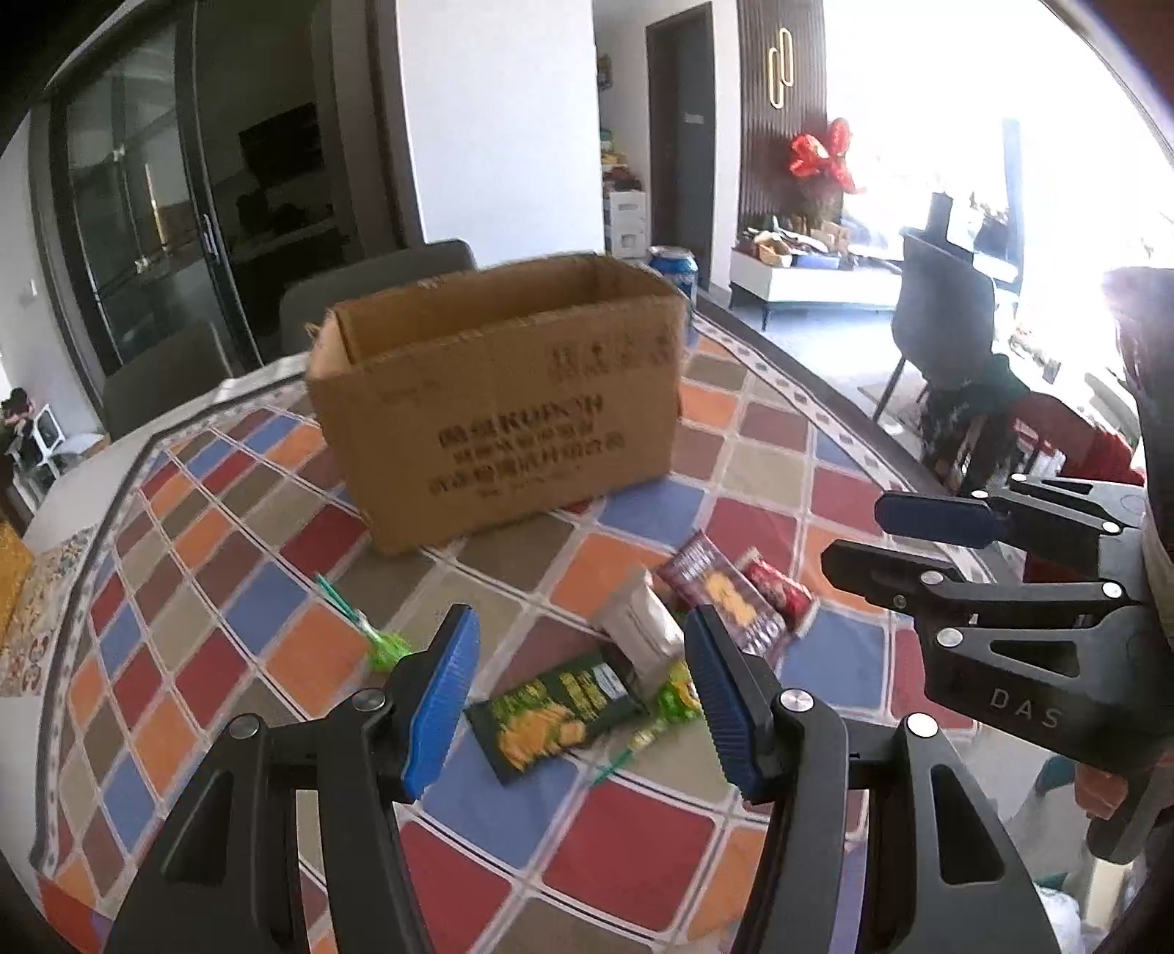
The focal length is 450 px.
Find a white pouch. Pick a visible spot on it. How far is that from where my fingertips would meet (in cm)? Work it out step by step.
Where the fingertips would meet: at (580, 616), depth ≈ 13.1 cm
White pouch: at (643, 624), depth ≈ 22.9 cm
Ahead = object depth - fingertip depth = 22.9 - 13.1 = 9.8 cm
Right of the fingertips ≈ 3.3 cm
Down from the fingertips ≈ 3.1 cm
Straight-line distance = √(ahead² + right² + down²) = √(9.8² + 3.3² + 3.1²) = 10.8 cm
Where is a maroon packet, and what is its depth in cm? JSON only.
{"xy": [727, 595], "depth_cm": 24.9}
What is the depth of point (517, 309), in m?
0.355
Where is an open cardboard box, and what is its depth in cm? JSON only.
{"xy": [507, 397], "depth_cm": 25.1}
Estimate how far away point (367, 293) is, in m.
0.653
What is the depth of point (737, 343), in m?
0.526
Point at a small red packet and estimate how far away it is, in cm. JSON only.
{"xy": [782, 591], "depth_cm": 25.2}
